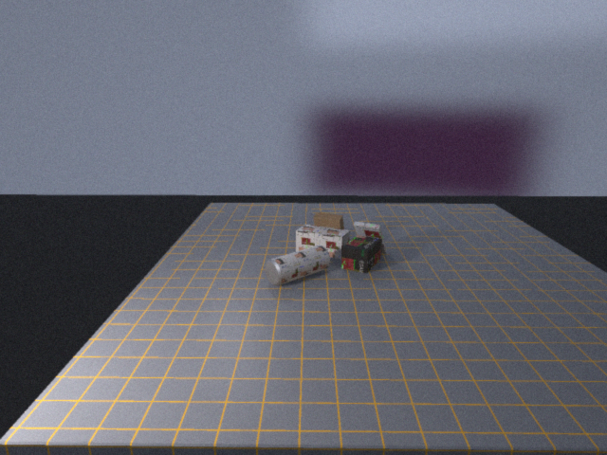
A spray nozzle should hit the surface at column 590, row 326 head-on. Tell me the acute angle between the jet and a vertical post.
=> Approximately 0°
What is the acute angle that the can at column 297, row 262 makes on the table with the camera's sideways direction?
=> Approximately 40°
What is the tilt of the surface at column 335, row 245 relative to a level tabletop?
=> Approximately 90°
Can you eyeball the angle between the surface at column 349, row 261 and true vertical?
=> Approximately 0°
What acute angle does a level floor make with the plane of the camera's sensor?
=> Approximately 72°
